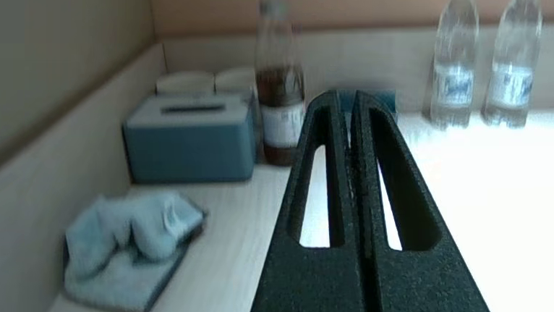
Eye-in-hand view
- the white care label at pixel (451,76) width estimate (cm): 5.6
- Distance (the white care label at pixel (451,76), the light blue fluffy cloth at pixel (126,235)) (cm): 50.8
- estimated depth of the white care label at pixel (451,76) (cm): 71.8
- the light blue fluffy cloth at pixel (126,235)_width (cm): 11.5
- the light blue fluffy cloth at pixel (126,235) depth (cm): 46.4
